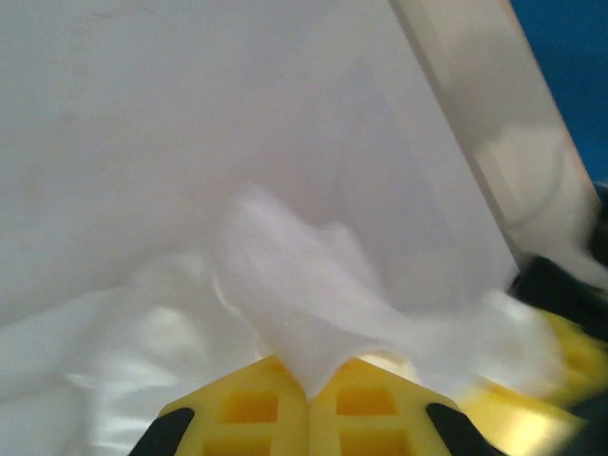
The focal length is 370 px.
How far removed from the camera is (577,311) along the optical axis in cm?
18.2

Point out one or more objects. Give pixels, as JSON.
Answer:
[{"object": "white t-shirt", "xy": [304, 294]}]

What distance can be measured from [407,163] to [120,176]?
0.35 meters

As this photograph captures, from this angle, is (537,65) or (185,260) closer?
(185,260)

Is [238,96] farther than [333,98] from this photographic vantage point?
No

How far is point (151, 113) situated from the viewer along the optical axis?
29.5cm

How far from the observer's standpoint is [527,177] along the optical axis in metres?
0.60

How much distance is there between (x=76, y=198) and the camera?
248 millimetres

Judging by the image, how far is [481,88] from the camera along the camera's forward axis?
23.47 inches

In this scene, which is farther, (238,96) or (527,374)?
(238,96)

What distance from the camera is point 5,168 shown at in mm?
229

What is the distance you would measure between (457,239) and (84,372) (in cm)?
46.2

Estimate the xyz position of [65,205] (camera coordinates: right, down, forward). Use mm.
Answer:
(-157, -14, 243)

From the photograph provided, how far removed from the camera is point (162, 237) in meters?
0.28

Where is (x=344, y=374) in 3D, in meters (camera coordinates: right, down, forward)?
(0.008, 0.030, 0.075)

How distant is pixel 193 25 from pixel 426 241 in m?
0.35

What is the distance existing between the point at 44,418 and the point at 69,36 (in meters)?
0.26

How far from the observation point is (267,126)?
14.33 inches
